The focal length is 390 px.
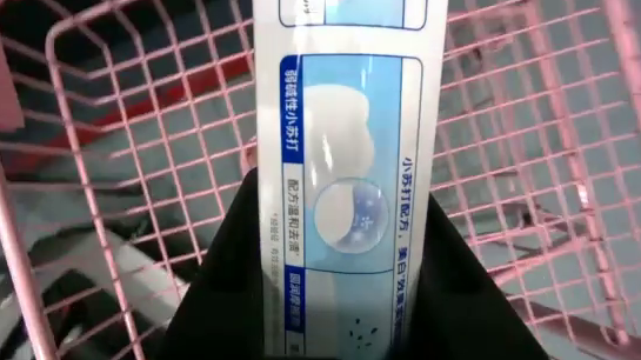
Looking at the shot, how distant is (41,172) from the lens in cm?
91.7

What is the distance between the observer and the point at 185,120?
900 millimetres

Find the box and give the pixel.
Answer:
(336, 118)

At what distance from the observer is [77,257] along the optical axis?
67.5 cm

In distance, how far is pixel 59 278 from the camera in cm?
68.2

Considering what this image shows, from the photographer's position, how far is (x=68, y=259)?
67.6cm

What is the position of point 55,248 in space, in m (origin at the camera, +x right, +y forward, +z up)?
(-0.490, 0.680, -0.127)

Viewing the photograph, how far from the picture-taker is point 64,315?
695 millimetres

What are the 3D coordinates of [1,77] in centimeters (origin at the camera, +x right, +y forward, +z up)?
(-16.8, 19.4, 5.4)

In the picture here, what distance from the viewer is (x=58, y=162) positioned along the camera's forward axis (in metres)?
0.90

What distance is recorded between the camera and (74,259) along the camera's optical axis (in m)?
0.68
